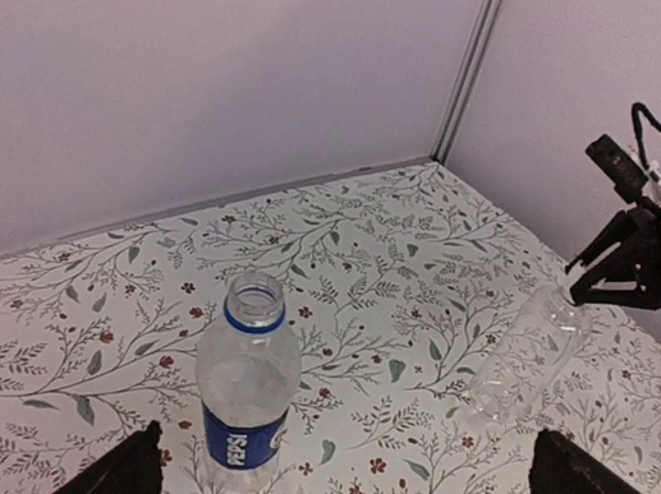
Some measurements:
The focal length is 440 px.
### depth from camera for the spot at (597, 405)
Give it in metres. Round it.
0.47 m

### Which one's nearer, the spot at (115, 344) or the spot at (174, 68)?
the spot at (115, 344)

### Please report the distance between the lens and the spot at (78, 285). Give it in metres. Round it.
0.46 m

